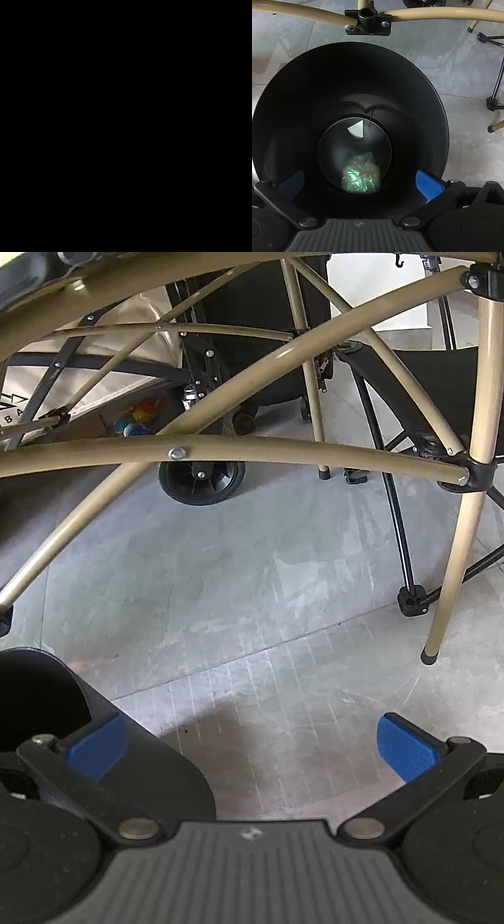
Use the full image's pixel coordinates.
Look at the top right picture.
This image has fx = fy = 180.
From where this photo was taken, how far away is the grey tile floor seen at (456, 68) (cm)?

53.0

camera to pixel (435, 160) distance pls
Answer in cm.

19.4

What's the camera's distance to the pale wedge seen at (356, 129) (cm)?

43.0

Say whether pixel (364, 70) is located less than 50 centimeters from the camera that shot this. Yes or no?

Yes

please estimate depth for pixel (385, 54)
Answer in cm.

20.1

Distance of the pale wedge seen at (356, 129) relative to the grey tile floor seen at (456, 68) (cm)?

38.8

